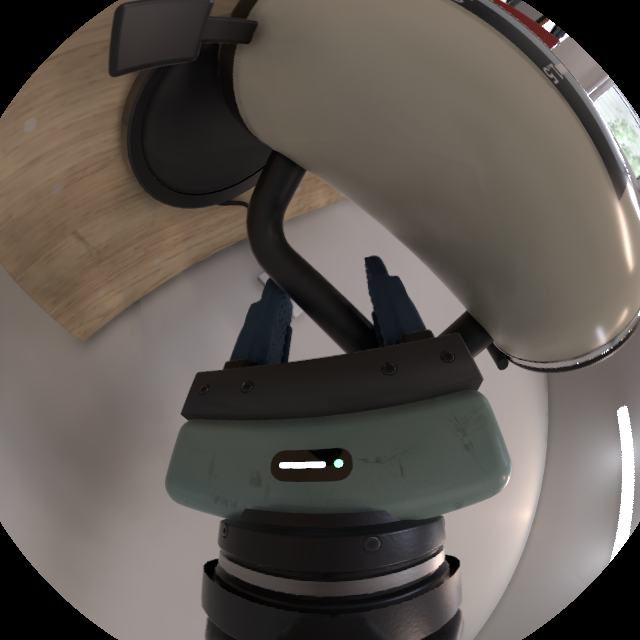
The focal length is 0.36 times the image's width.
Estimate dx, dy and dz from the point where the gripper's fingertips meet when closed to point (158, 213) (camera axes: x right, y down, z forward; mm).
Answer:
(-154, -74, 6)

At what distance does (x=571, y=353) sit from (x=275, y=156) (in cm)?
16.6

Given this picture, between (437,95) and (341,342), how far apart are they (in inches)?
4.63

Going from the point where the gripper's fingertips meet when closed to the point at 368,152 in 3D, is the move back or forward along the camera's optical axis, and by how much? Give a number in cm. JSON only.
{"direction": "back", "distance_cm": 9.5}

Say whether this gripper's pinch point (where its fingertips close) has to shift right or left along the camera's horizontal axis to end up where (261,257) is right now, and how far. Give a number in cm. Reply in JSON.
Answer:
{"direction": "left", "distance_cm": 3.8}

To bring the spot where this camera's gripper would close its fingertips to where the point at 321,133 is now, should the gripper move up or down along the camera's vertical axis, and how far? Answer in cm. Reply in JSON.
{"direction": "up", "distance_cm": 3.9}

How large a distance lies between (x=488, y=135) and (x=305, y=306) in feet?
0.369

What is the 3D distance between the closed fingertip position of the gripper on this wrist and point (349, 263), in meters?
0.304

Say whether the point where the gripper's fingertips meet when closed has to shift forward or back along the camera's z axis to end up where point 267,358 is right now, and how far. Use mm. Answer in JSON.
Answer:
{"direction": "back", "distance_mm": 57}

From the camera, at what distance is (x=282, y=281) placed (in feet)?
0.409

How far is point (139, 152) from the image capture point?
8.3cm

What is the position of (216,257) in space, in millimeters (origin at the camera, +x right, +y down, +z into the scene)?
(-156, -94, 310)

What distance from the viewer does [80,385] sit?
15.5 cm

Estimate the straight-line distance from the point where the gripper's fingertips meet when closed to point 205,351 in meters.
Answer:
0.190

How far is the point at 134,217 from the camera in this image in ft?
0.448

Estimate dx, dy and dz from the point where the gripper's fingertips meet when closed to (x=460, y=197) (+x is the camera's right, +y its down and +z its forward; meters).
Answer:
(0.035, -0.010, -0.102)

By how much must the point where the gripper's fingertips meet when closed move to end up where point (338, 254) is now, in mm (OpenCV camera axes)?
(32, -104, 282)

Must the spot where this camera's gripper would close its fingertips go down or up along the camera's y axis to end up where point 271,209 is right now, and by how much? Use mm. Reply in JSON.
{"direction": "up", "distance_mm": 36}

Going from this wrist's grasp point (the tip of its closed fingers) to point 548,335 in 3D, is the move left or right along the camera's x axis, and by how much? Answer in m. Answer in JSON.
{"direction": "right", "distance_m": 0.081}

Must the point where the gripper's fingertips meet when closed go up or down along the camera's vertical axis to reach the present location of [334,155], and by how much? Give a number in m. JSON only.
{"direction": "up", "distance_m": 0.034}
